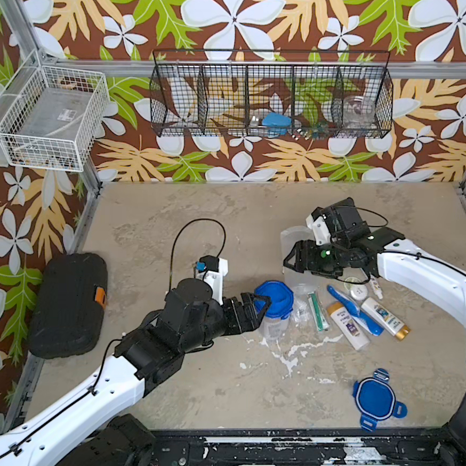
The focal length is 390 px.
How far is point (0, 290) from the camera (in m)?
0.831
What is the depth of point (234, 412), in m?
0.820
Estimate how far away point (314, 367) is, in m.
0.878
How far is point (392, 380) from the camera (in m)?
0.858
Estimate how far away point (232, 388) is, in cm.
84.8
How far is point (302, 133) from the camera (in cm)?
96.0
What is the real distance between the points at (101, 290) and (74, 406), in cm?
48.5
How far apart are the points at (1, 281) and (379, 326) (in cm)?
84.5
